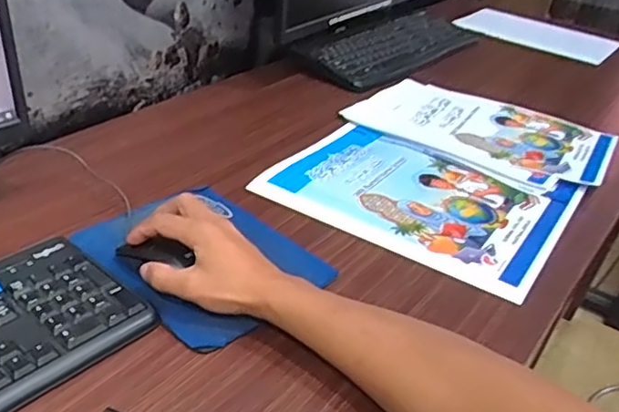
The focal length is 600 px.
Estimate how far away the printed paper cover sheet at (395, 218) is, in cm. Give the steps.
Edge pixels: (257, 175), (530, 289)
Actual size ≈ 35.6 cm
Size in pixels = √((530 - 257)² + (289 - 175)²) = 296 px
Depth = focal length · actual size / size in pixels = 600 · 35.6 / 296 = 72.2 cm
